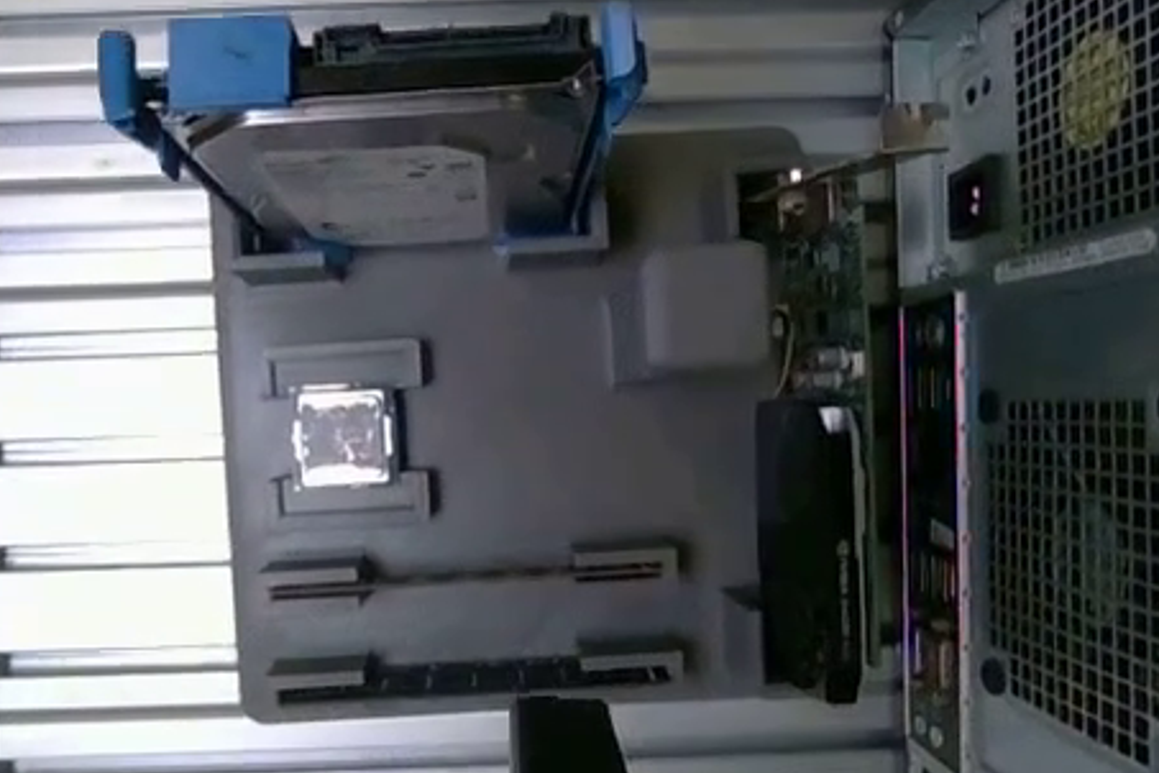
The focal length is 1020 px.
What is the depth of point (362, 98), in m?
0.22
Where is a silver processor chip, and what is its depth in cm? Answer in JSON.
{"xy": [341, 433], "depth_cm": 35.3}
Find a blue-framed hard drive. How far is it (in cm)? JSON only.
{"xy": [374, 149], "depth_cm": 24.6}
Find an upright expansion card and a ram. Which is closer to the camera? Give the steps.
Upright expansion card: at (817, 462), depth ≈ 30.0 cm
Ram: at (477, 674), depth ≈ 36.4 cm
Depths: 30.0 < 36.4
Closer to the camera: upright expansion card
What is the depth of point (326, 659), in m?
0.36
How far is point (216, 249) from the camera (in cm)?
36.4
